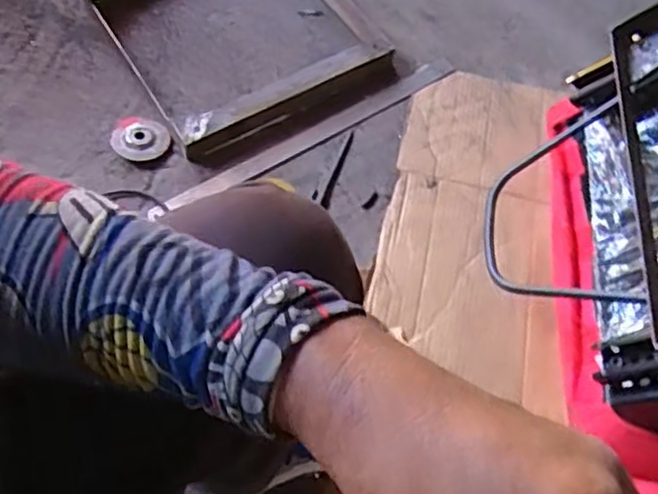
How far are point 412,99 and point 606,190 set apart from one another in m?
0.323

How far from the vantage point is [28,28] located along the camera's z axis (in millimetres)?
1089

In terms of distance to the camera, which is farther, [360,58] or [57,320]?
[360,58]

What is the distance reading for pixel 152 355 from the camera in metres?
0.249

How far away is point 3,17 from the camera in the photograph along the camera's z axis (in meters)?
1.089

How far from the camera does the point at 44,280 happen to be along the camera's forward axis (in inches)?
9.90

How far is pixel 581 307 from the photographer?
78.1cm

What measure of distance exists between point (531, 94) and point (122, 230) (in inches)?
35.12

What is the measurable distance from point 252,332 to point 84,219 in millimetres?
88

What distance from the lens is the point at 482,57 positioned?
110.7 cm

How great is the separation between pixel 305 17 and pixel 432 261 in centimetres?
48.7

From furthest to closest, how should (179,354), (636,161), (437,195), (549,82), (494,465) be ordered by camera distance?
1. (549,82)
2. (437,195)
3. (636,161)
4. (179,354)
5. (494,465)

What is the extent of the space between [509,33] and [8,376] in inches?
40.05

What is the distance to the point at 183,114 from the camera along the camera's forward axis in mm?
981

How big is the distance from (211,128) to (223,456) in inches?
24.74

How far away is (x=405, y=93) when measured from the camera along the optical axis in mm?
1038

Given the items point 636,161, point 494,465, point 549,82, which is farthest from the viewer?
point 549,82

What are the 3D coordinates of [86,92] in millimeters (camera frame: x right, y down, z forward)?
(-382, -244, 1024)

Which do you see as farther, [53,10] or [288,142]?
[53,10]

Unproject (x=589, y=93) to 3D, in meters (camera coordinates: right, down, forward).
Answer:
(0.320, -0.191, 0.833)

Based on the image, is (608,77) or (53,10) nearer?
(608,77)

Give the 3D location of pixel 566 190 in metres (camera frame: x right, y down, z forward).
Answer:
(0.317, -0.078, 0.912)

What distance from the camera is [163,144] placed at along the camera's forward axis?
3.201ft
